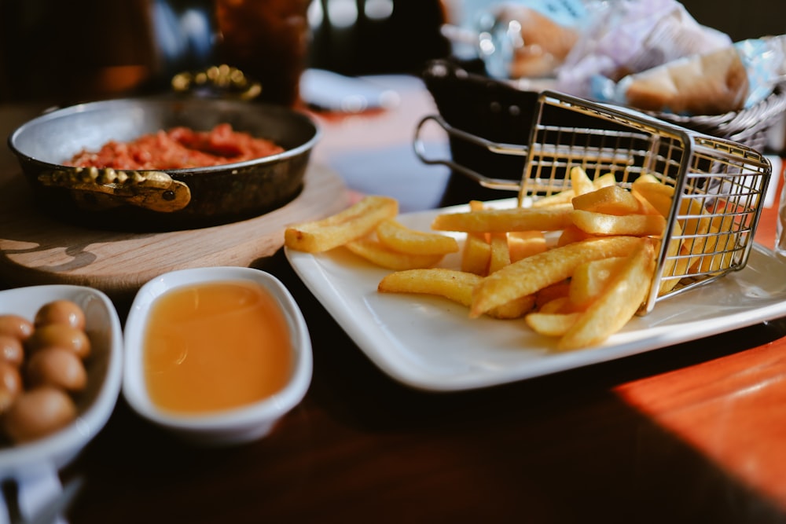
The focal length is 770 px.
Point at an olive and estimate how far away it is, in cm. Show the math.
Pixel: (60, 338)
Endpoints: (30, 335), (89, 342)
Span in the image = √((89 − 30)² + (342 − 335)²) = 59 px
Actual span ≈ 2.4 cm
Depth = focal length × actual span / span in the image = 770 × 2.4 / 59 = 31.3 cm
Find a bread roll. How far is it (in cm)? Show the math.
Pixel: (692, 84)
Endpoints: (624, 92), (747, 78)
Span in the image = √((747 − 624)² + (92 − 78)²) = 124 px
Actual span ≈ 8.3 cm
Depth = focal length × actual span / span in the image = 770 × 8.3 / 124 = 51.5 cm
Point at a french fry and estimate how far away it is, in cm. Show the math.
Pixel: (544, 271)
Endpoints: (473, 299), (640, 238)
Span in the image = √((640 − 473)² + (299 − 238)²) = 178 px
Actual span ≈ 8.0 cm
Depth = focal length × actual span / span in the image = 770 × 8.0 / 178 = 34.6 cm
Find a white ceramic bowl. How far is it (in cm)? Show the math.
Pixel: (228, 418)
Endpoints: (126, 320), (299, 402)
Span in the image = √((299 − 126)² + (402 − 320)²) = 191 px
Actual span ≈ 7.2 cm
Depth = focal length × actual span / span in the image = 770 × 7.2 / 191 = 29.0 cm
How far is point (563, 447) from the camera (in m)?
0.302
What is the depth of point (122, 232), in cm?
42.2
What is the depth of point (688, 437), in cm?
30.7
